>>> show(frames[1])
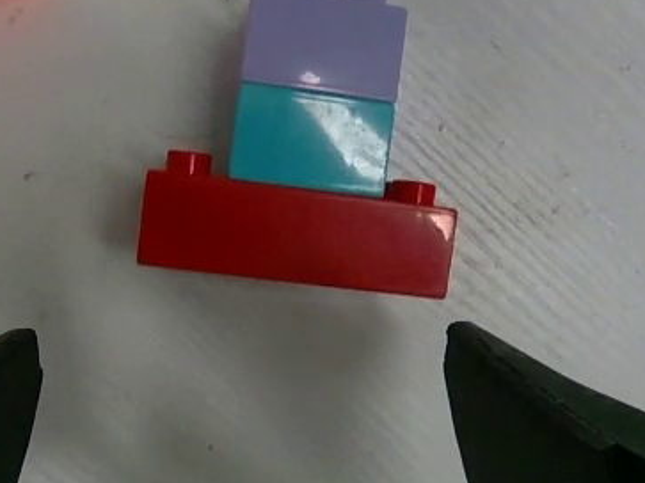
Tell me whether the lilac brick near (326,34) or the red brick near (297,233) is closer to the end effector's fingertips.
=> The red brick.
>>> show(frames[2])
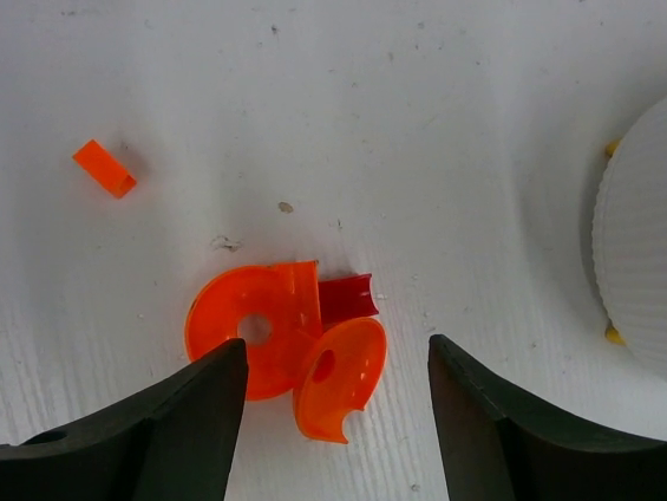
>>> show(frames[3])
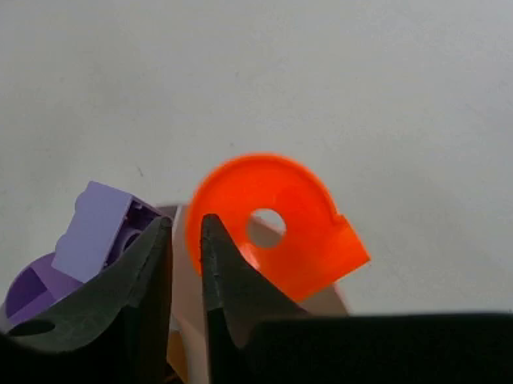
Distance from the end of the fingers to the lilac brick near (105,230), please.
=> 3.3 cm.
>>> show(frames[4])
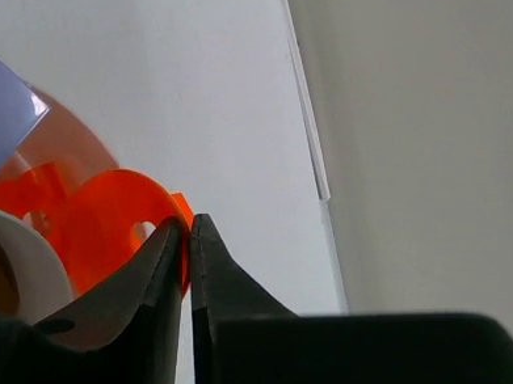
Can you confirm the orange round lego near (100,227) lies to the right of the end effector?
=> No.
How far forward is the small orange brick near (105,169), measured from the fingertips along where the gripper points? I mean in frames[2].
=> 5.0 cm.
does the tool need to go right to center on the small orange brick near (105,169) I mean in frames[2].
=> No.
